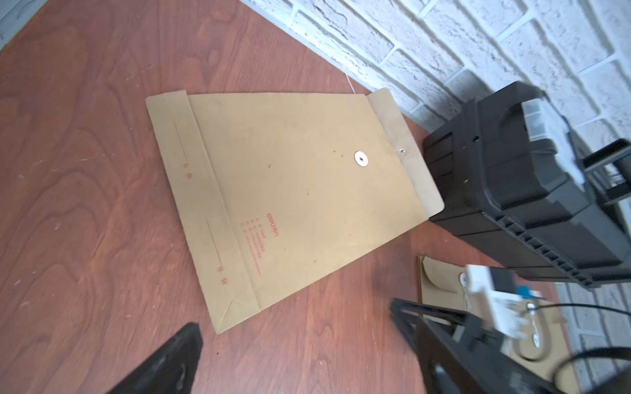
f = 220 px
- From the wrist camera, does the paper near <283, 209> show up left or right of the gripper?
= left
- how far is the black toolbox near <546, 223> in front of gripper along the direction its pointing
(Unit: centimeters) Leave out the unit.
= 21.4
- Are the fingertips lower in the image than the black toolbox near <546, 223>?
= yes
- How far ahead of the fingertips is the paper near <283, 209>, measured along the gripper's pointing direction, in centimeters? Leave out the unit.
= 18.2
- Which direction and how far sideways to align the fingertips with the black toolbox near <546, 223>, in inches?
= 13.6 to the right
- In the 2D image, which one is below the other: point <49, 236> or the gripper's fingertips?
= the gripper's fingertips
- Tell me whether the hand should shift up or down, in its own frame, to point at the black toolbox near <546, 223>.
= down
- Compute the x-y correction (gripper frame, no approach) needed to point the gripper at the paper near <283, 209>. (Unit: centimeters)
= 3.4 to the left, 4.4 down
